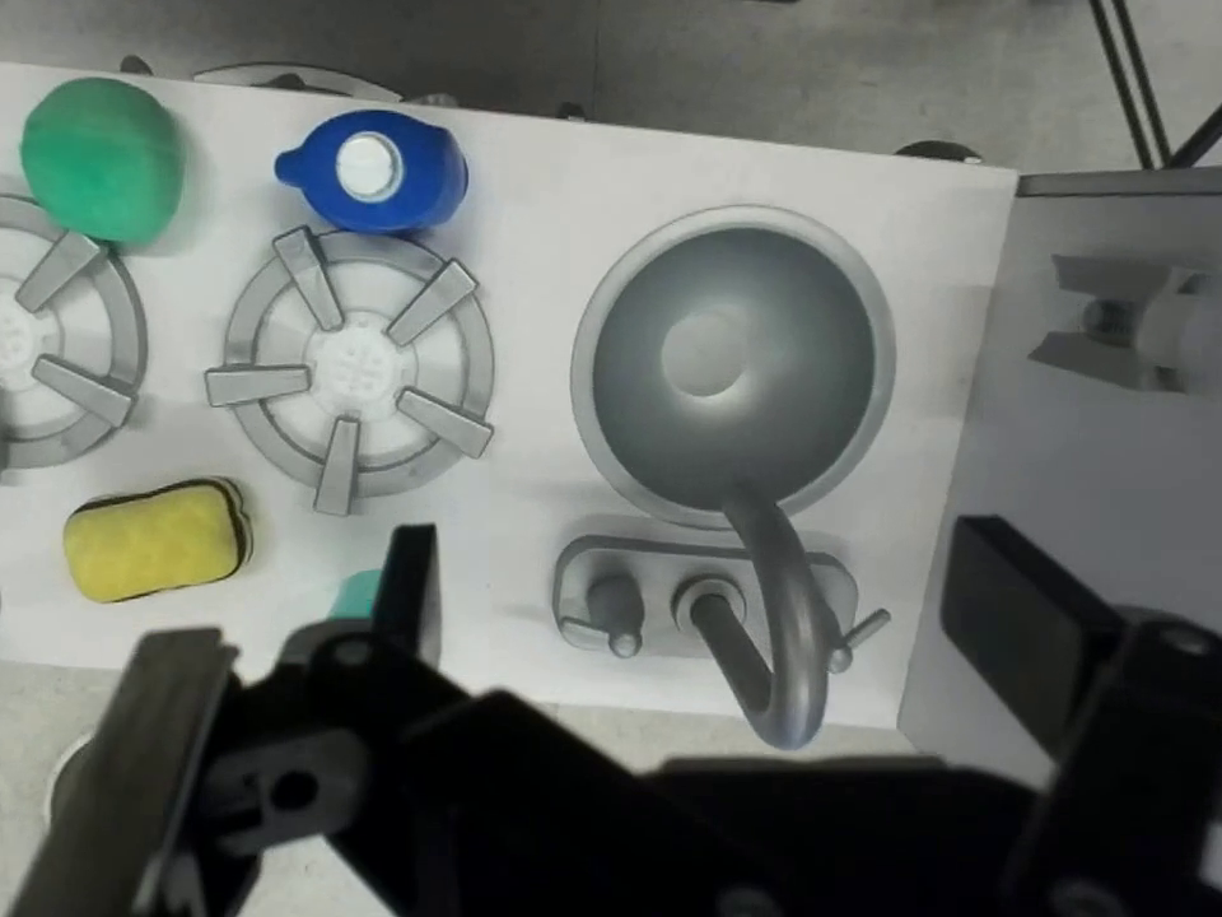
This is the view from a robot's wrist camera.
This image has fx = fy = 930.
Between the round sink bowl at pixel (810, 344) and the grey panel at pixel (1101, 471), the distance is 145 mm.
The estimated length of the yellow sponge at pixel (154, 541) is 88 mm.
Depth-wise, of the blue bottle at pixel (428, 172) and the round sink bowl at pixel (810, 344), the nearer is the blue bottle.
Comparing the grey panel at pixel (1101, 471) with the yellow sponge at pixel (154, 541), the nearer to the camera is the grey panel.
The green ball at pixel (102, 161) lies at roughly 414 mm from the camera.
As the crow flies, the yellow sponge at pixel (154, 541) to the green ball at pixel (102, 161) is 180 mm.
